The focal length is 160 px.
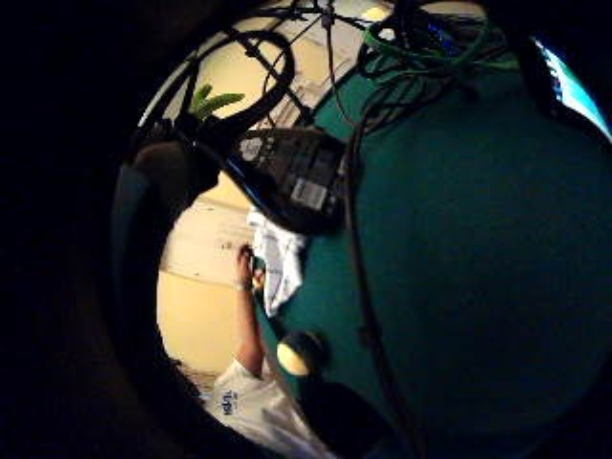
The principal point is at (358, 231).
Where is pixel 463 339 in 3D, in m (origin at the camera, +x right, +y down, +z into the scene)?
(0.059, 0.061, 0.061)

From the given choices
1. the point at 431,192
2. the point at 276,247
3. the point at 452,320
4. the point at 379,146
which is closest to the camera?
the point at 452,320

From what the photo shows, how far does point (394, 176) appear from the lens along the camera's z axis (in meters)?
0.140

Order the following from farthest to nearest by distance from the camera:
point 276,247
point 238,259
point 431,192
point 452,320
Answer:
point 238,259 → point 276,247 → point 431,192 → point 452,320

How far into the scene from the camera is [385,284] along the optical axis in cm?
11.8

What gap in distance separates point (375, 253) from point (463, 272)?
75 millimetres

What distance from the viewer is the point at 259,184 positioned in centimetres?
11.8

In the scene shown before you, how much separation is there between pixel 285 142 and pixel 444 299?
176mm

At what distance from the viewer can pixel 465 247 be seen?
79 mm

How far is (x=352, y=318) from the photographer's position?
0.135 meters

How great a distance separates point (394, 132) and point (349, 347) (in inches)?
9.32

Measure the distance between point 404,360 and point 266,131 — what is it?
0.218 meters

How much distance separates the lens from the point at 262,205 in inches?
5.03

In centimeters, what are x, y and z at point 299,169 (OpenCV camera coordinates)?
(-5.7, -5.9, 13.4)

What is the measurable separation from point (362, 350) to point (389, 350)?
3.3cm

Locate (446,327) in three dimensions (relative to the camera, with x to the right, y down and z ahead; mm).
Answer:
(52, 57, 72)

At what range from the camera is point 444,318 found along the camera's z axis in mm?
75

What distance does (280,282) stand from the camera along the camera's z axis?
0.252 metres

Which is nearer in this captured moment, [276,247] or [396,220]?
[396,220]

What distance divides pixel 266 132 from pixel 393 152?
0.419 feet

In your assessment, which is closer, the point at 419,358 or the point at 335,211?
the point at 419,358

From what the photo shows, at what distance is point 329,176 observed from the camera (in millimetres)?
153

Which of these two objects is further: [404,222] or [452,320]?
[404,222]
